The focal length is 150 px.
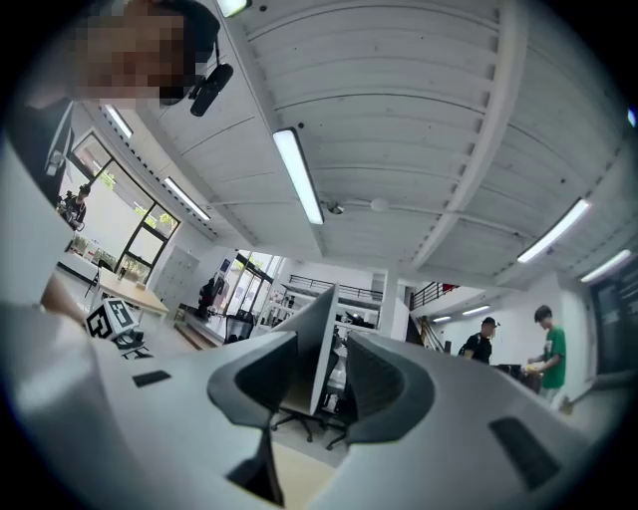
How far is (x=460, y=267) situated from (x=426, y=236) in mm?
1260

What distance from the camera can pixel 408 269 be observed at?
8.945ft

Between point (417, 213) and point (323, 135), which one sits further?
point (417, 213)

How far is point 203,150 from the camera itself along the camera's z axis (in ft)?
5.022

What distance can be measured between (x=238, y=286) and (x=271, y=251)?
350.6cm

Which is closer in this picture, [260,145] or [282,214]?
[260,145]

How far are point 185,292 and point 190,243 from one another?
150.3cm

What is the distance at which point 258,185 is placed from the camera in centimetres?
202.6

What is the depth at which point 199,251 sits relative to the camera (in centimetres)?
393.6

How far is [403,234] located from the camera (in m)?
2.156

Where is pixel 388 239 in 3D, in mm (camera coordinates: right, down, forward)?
(1120, -317, 2379)

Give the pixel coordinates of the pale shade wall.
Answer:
(313, 349)

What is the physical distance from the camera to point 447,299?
12.696 ft

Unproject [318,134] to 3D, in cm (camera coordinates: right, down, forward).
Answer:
(-2.9, -120.2, 121.2)

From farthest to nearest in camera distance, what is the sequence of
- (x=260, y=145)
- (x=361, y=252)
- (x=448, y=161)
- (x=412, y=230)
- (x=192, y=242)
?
(x=192, y=242) > (x=361, y=252) > (x=412, y=230) > (x=260, y=145) > (x=448, y=161)

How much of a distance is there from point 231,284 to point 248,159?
547.4 centimetres

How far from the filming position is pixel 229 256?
16.862 ft

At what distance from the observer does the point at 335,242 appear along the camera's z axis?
2927mm
